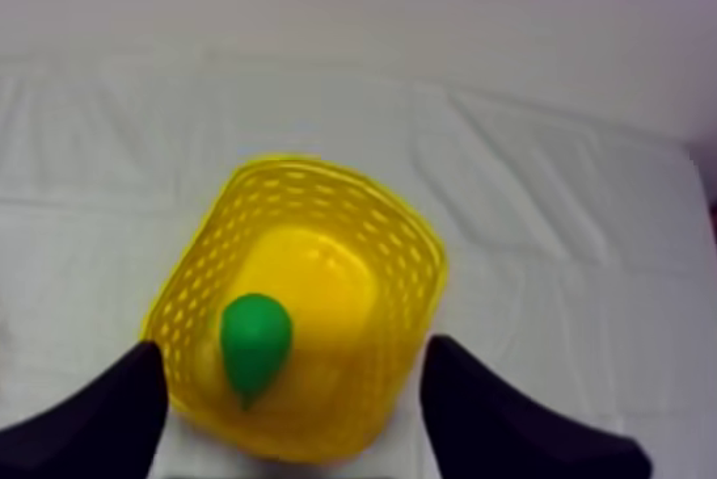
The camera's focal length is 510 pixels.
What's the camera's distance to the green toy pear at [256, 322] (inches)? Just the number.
15.4
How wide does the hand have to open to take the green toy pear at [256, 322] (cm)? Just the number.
5.3
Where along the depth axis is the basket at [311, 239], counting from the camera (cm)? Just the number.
46.4
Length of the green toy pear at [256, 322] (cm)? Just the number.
8.7
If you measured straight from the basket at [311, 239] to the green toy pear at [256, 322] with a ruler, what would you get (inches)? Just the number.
4.2
